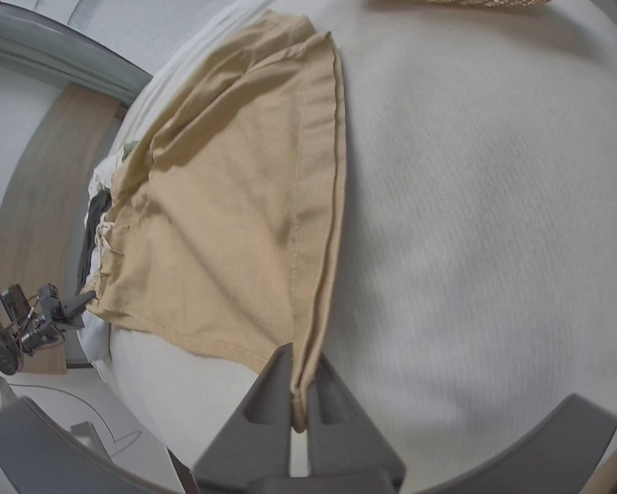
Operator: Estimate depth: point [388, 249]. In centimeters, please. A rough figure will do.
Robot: 9 cm
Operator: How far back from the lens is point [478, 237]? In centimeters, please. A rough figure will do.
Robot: 7 cm
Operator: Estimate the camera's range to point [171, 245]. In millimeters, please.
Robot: 170 mm
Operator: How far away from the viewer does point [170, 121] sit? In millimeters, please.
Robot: 169 mm
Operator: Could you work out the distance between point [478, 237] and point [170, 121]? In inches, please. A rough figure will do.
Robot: 11 in
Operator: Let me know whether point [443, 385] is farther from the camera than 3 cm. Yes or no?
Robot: Yes
